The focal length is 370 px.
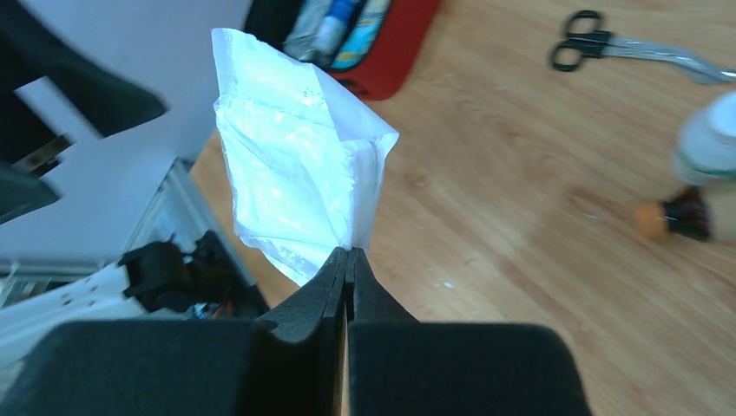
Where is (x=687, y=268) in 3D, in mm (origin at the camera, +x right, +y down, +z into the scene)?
(254, 49, 291)

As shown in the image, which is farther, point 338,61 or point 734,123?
point 338,61

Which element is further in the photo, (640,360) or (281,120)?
(640,360)

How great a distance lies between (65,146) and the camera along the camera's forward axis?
10.42 inches

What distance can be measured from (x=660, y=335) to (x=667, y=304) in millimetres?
25

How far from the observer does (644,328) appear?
299mm

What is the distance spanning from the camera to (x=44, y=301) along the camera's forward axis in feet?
1.438

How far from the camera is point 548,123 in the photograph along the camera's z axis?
1.207 feet

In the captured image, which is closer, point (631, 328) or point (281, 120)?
point (281, 120)

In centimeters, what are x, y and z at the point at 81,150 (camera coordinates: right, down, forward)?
(-48.6, -9.5, 63.3)

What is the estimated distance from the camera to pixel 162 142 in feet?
2.346

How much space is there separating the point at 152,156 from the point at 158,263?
1.083ft

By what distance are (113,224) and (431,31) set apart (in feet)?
2.344

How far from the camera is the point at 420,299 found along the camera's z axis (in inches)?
16.21

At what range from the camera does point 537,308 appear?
1.132ft

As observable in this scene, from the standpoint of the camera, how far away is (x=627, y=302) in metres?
0.308

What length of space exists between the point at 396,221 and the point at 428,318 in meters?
0.116
